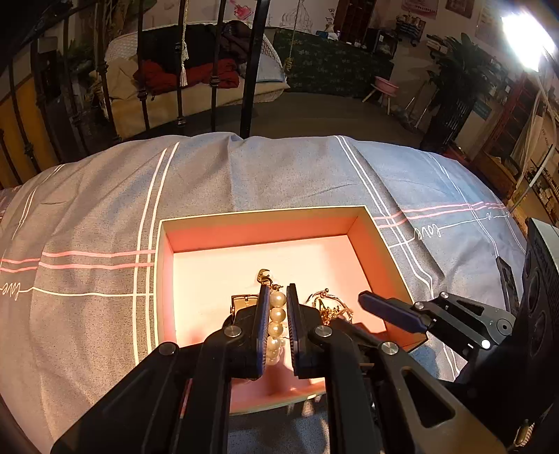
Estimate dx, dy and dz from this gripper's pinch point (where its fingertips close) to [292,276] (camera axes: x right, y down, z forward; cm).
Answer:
(1.4, 0.5, 7.3)

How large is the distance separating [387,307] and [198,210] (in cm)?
20.6

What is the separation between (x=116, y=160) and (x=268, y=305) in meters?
0.305

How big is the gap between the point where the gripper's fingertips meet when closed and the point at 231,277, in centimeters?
7.6

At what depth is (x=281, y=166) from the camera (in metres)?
0.291

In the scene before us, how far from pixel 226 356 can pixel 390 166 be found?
40.4 centimetres

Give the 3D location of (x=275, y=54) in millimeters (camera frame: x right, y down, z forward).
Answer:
(-22, -1244, 1085)

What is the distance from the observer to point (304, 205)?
0.258 metres

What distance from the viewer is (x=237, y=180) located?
0.257 meters

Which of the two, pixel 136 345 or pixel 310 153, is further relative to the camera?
pixel 310 153

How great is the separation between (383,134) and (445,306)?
6.891 ft

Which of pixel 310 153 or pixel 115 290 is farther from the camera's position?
pixel 310 153

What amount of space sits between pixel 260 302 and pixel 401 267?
0.203 meters

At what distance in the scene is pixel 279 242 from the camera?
22.3 centimetres

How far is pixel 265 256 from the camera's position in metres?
0.211

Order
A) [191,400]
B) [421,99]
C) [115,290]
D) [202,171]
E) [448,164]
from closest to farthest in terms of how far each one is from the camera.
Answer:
[191,400]
[115,290]
[202,171]
[448,164]
[421,99]

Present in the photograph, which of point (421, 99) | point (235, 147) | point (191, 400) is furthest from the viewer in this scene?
point (421, 99)

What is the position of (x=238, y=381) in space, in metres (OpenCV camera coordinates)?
(-0.033, 0.117, 0.141)

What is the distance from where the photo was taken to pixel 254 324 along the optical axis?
0.282ft

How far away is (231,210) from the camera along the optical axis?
0.232 metres

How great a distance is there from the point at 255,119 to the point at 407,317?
1610 mm

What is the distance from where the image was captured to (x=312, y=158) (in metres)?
0.314

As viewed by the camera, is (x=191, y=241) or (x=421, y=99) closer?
(x=191, y=241)

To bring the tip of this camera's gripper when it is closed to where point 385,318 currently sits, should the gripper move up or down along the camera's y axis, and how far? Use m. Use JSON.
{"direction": "down", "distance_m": 0.025}

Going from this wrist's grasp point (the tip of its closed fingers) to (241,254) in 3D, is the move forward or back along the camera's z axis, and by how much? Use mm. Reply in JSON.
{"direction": "forward", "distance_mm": 77}

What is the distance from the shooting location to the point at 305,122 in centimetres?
152.4

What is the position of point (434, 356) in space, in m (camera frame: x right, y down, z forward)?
(0.168, 0.131, 0.158)
